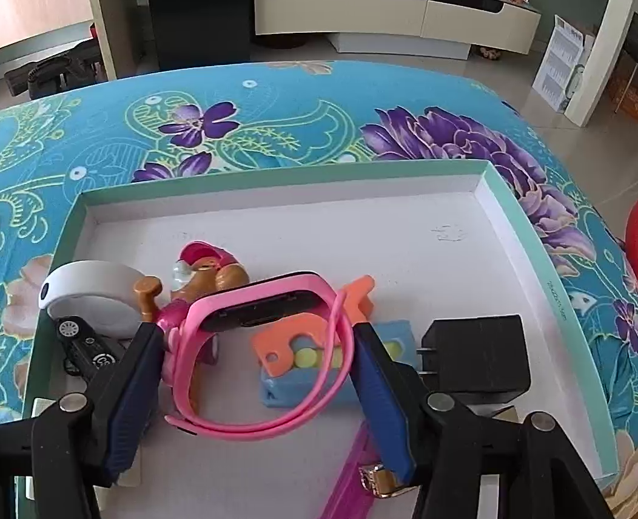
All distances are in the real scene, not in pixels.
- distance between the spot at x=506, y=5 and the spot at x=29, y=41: 80.2in.
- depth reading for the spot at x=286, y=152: 10.7in.
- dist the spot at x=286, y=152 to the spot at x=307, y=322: 5.9in.
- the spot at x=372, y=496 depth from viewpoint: 5.6in.
